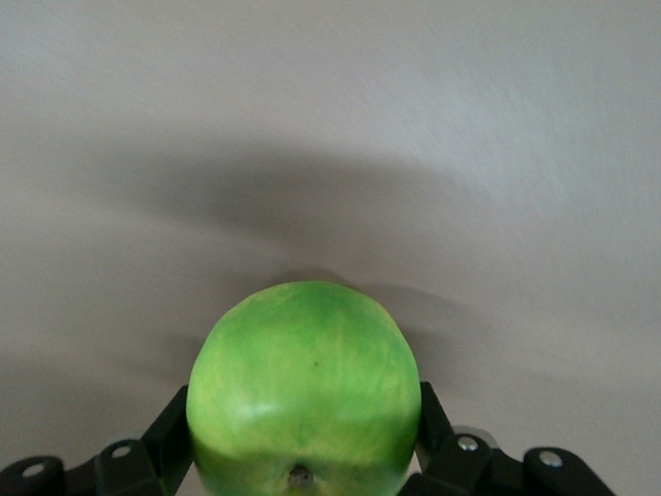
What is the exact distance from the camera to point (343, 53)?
6.04 inches

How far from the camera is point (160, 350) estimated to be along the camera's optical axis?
191 mm

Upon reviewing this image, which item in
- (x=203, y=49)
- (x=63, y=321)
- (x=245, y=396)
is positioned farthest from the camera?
(x=63, y=321)

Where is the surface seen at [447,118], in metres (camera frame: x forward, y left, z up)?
(0.154, -0.044, 0.051)

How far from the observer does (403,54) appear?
0.495ft

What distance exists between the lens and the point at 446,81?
15.1cm

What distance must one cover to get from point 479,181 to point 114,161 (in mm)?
155

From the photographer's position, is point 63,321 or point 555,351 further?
point 63,321

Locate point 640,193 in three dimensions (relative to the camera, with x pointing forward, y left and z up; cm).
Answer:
(15.2, -11.8, 2.1)

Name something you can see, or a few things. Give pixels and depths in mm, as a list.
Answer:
- green apple (306, 399): 106 mm

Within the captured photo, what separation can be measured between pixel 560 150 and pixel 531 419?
11.7 cm

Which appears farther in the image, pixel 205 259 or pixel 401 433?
pixel 205 259

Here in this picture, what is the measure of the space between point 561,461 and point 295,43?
16.0 cm

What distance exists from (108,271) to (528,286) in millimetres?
186

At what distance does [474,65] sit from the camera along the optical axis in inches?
5.87

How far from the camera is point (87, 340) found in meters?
0.194

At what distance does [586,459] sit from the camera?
0.179 m

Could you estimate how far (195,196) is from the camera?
172 millimetres
